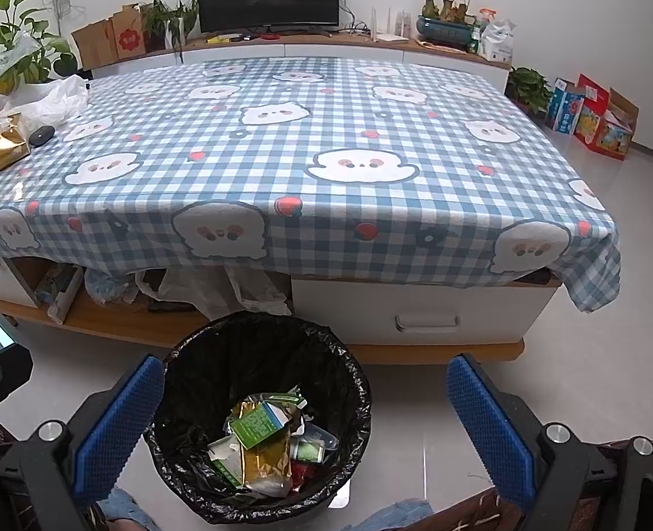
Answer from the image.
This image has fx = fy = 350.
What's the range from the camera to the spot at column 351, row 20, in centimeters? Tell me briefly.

The distance between the lens and the spot at column 351, row 20 is 150.9 centimeters.

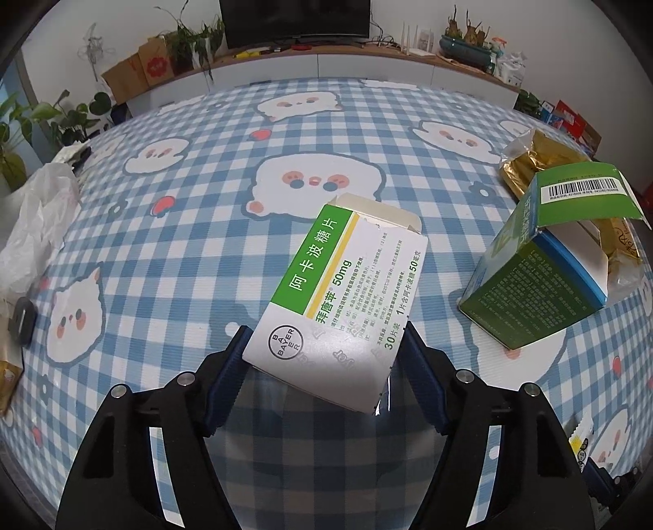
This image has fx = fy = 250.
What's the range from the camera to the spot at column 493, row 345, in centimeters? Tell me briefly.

The distance between the lens and the spot at column 493, row 345 is 11.7 centimeters.

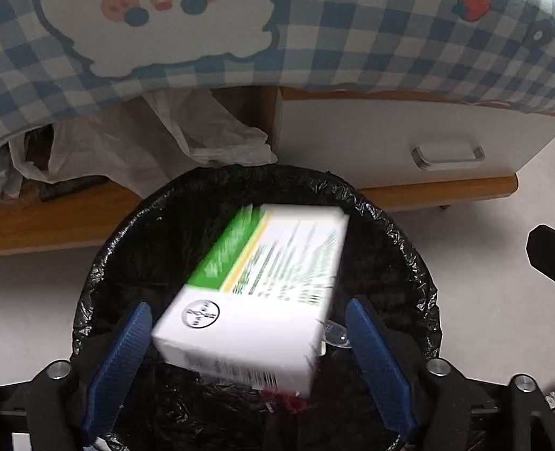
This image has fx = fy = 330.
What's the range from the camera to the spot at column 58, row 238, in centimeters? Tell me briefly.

The distance between the lens and the spot at column 58, row 238 is 32.4 centimeters.

